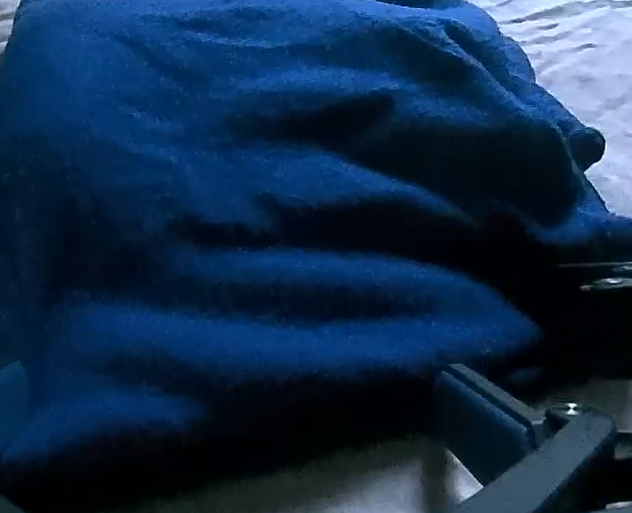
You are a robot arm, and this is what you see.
(1) Which is nearer to us in this shot, the spot at 468,172 or the spot at 395,371?
Solution: the spot at 395,371
(2) I need to know which is nearer the camera, the spot at 412,11 or the spot at 326,291.
Solution: the spot at 326,291
(3) The spot at 356,191 farther than the spot at 613,375 by?
Solution: 0.037 m
(4) distance camera the spot at 320,103
Solution: 0.221 m
